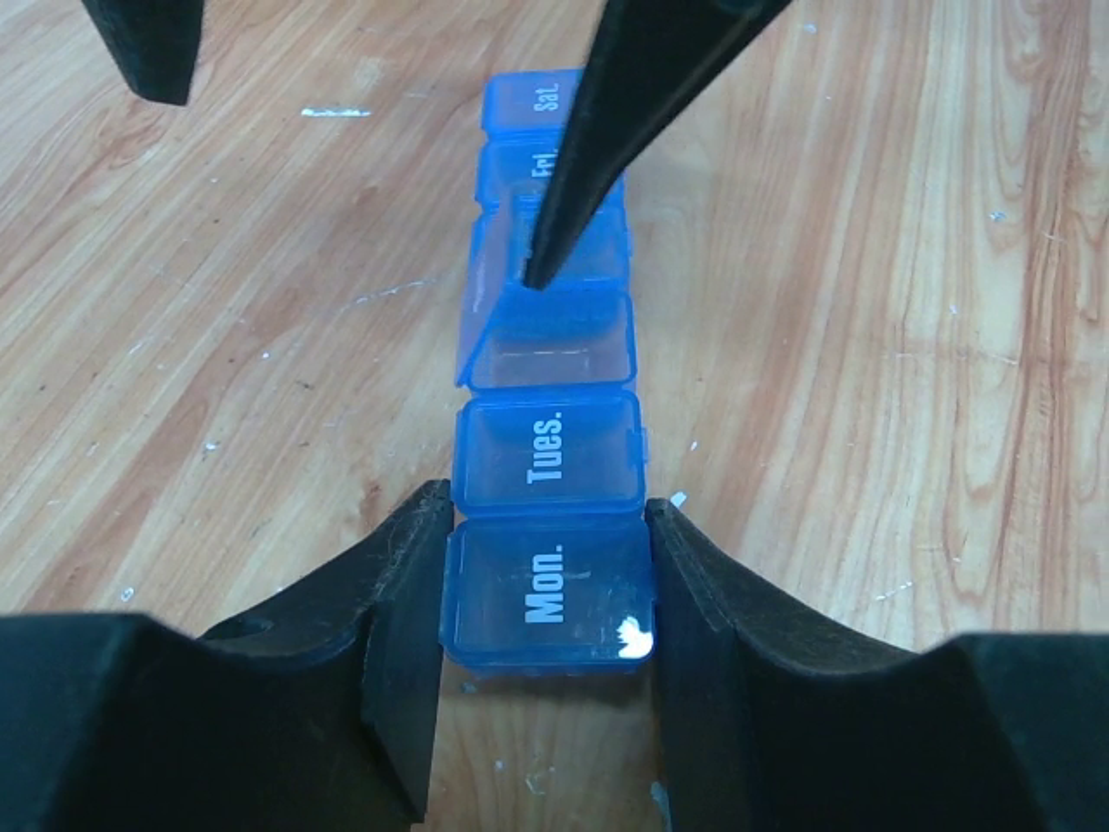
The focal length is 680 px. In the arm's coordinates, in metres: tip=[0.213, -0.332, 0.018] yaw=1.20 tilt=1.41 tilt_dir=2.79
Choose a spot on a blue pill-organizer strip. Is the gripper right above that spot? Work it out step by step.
Blue pill-organizer strip: pixel (548, 590)
Where the gripper would land: (561, 506)
Error right in the image ≈ 0.000 m
Error up in the image ≈ -0.024 m
Image right, in the arm's axes = (cos(yaw), sin(yaw)) = (cos(1.20), sin(1.20)) = (0.362, 0.932)
Image up, in the arm's axes = (-sin(yaw), cos(yaw)) = (-0.932, 0.362)
Move = error right * image right + error up * image up = 0.000 * (0.362, 0.932) + (-0.024) * (-0.932, 0.362) = (0.022, -0.009) m
New position = tip + move = (0.213, -0.332) + (0.022, -0.009) = (0.235, -0.341) m
Distance to move = sqrt(0.022^2 + (-0.009)^2) = 0.024 m
Lined up (within 0.02 m)? 0.024 >= 0.02, so no
